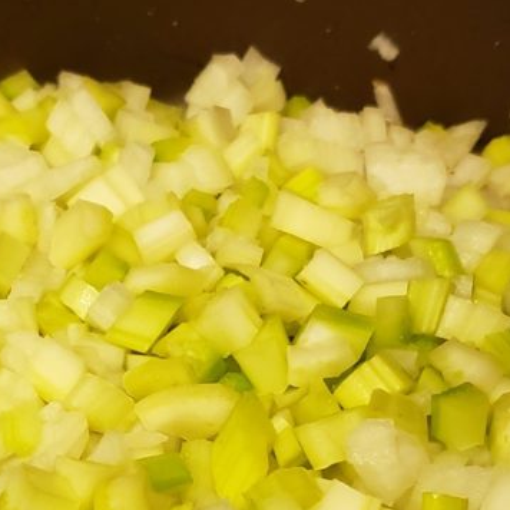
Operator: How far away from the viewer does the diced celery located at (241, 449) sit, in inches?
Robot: I'd estimate 12.6 in.
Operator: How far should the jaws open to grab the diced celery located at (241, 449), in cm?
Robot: The diced celery located at (241, 449): about 1.0 cm.
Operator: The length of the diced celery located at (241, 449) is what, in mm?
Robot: I'd guess 18 mm.
